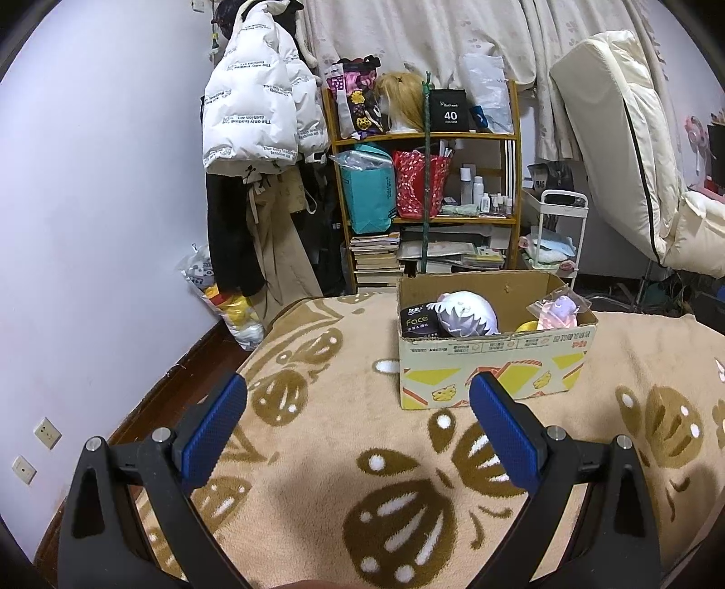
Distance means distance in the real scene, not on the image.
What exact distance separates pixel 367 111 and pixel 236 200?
57.0cm

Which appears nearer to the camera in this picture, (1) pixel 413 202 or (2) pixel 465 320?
(2) pixel 465 320

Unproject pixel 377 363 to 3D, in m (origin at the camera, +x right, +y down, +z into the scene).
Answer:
(0.027, 0.097, 0.393)

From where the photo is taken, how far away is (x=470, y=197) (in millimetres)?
1004

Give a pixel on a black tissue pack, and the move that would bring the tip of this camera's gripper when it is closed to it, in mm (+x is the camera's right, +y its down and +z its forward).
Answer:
[417, 320], offset (69, -6, 192)

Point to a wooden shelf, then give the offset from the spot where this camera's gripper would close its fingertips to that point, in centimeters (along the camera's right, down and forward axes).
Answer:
(468, 136), offset (38.9, -59.8, 68.7)

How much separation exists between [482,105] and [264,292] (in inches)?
43.65

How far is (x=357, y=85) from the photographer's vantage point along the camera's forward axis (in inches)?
30.35

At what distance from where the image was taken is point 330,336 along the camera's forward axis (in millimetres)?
463

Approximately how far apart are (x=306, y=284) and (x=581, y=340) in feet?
3.310

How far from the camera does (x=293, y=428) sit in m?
0.317

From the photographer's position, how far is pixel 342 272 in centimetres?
121.2

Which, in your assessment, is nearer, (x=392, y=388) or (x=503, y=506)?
(x=503, y=506)

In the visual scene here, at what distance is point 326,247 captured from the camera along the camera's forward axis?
3.918 feet

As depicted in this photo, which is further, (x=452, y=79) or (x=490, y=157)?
(x=490, y=157)

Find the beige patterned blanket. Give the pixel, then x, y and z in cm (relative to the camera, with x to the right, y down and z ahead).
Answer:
(345, 453), at (-1.5, 17.4, 27.3)

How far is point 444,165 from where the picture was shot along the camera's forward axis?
0.904 meters

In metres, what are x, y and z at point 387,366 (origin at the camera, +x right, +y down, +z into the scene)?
(0.041, 0.100, 0.386)

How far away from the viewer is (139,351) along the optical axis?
80.1cm

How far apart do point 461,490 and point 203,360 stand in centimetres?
119.3

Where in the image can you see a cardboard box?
(494,376)

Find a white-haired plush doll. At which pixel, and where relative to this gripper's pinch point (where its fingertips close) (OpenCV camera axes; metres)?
(467, 313), offset (0.104, -0.018, 0.122)
